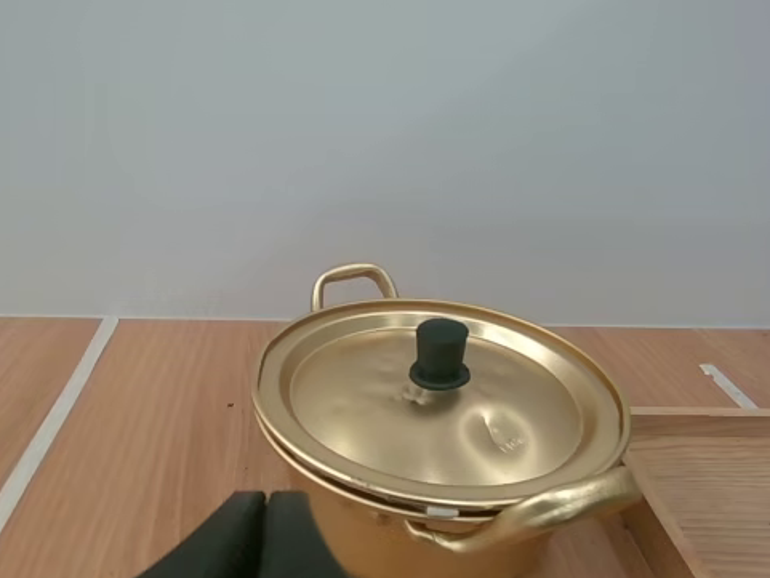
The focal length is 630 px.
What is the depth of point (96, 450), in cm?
35.4
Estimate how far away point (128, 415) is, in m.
0.38
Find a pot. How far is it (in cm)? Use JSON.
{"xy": [445, 527], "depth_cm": 22.6}
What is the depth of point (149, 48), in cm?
39.5
